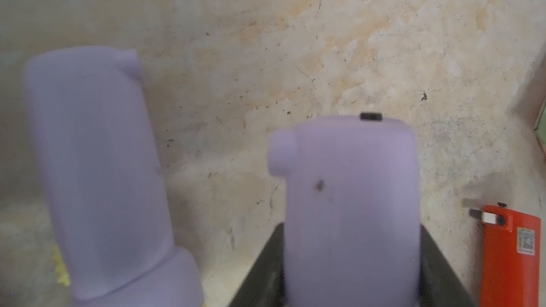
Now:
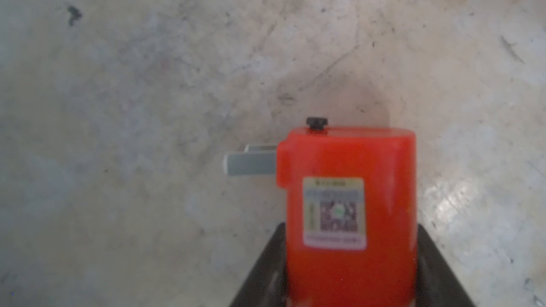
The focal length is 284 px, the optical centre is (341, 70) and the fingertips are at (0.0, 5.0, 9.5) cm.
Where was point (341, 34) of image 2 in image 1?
[499, 164]
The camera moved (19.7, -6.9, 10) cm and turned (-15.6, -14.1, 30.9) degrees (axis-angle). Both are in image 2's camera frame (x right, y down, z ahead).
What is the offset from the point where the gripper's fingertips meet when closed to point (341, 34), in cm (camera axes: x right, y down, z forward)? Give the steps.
In image 1: (499, 164)
Lens distortion: small
With the camera's turn undone = (499, 164) rotated by (15.6, 14.1, -30.9) degrees = (613, -35)
Parallax in x = 613 - 341 = 272 px
Pixels from centre = 613 - 341 = 272 px
Depth = (focal length × move right - pixels from centre × move ahead) / parallax = (284 × 19.7 - 272 × 10) / 272 = (5594.8 - 2720) / 272 = 2874.8 / 272 = 10.6 cm
Right of the camera = (x - centre x) × depth / focal length = (341 - 341) × 10.6 / 284 = 0.0 cm
Down from the camera = (y - centre y) × depth / focal length = (34 - 70) × 10.6 / 284 = -1.3 cm
From the fingertips = (right, down, depth) - fingertips = (0.0, -1.3, 10.6) - (0.0, 5.0, 9.5) = (0.0, -6.3, 1.1) cm
Between the fingers? no
